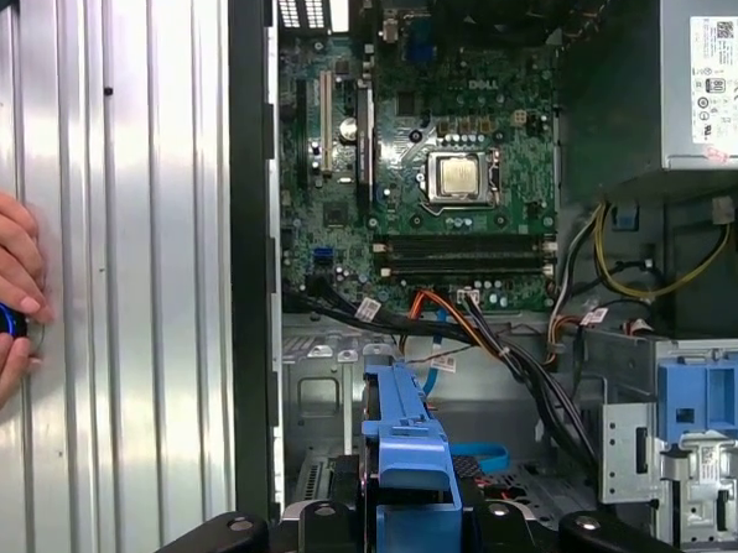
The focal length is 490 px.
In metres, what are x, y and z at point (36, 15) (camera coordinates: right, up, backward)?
(-0.301, 0.237, -0.449)

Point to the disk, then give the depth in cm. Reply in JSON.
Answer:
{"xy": [405, 438], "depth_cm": 12.6}

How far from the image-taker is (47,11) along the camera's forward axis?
44.9cm

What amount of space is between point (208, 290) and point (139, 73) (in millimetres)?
208

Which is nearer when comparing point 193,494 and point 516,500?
point 516,500

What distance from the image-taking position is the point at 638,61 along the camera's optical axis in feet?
1.068

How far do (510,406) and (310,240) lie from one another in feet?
0.789

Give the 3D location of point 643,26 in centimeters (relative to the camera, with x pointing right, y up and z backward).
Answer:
(17.8, 16.3, -31.9)

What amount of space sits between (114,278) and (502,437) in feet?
1.268

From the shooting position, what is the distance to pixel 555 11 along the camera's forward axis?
349 millimetres

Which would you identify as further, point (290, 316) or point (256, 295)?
point (290, 316)

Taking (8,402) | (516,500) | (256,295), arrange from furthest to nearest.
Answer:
(8,402)
(516,500)
(256,295)

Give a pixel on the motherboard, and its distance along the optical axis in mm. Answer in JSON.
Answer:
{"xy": [437, 172], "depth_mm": 434}

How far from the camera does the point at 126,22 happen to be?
0.452 m

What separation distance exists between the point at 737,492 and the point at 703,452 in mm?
35

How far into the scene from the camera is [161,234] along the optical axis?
0.448m

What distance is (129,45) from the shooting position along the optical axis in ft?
1.481

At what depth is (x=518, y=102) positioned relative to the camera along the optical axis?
0.442 meters

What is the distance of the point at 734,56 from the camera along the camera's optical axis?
302 millimetres
